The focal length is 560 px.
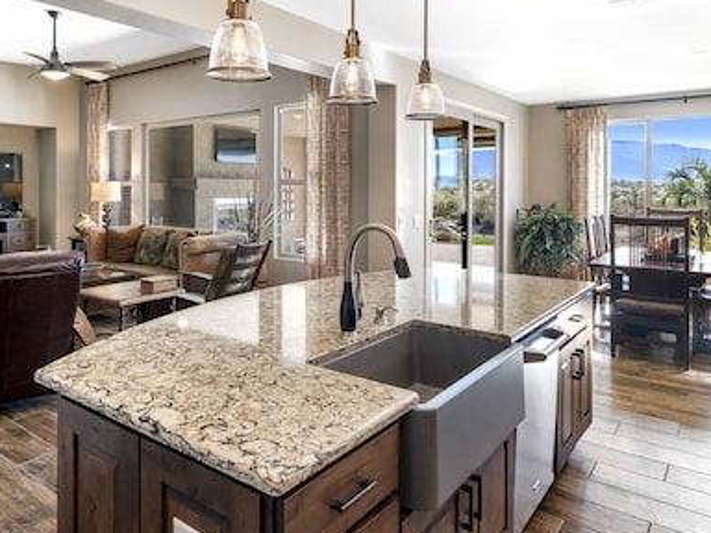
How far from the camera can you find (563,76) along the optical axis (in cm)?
652

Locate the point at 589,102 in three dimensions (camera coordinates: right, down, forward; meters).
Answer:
(3.18, -2.30, 8.15)

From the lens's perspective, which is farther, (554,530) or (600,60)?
(600,60)

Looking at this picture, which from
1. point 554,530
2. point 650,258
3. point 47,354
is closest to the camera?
point 554,530

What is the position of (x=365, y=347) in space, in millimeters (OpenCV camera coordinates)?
(22, 265, 1923)

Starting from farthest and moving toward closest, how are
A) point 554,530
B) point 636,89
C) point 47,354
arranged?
point 636,89 → point 47,354 → point 554,530

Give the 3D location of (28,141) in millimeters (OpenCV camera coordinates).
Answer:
(-5266, -2005, 8257)

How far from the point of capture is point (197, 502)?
1093 millimetres

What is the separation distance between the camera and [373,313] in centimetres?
229

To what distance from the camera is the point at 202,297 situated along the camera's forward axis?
474cm

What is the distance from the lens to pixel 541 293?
2.89 m

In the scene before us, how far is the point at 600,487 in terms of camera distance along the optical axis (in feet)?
9.49

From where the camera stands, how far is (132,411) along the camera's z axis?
1.15 meters

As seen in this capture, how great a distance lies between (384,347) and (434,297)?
689mm

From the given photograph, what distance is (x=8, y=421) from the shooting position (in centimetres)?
318

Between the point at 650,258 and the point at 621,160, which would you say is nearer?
the point at 650,258

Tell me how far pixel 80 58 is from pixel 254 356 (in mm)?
6717

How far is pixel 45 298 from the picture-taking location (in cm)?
310

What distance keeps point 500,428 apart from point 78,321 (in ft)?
9.66

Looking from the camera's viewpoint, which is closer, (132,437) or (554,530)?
(132,437)

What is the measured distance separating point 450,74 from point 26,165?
260 inches

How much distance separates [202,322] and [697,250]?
643cm

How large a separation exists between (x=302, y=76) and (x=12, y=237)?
202 inches
